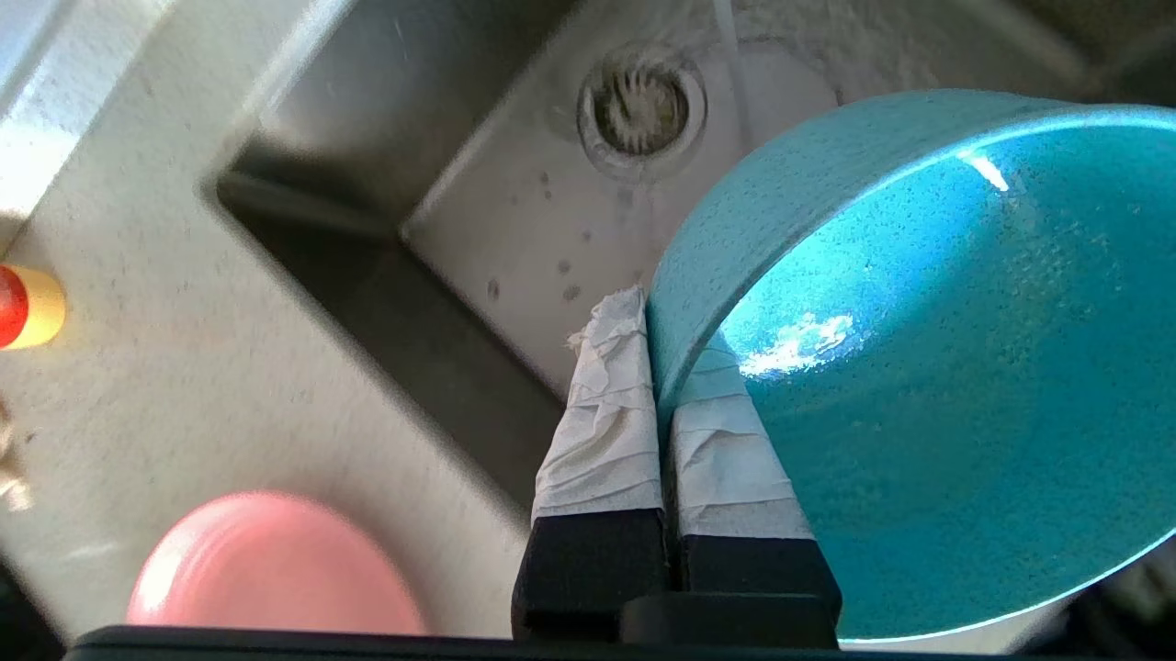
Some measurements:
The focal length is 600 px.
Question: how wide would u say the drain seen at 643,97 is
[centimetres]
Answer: approx. 11.0 centimetres

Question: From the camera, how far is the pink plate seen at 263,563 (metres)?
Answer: approx. 0.348 metres

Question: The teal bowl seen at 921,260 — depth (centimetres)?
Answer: approx. 14.7 centimetres

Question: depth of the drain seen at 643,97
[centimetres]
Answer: approx. 51.4 centimetres

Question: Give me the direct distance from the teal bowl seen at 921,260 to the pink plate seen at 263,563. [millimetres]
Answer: approx. 371 millimetres

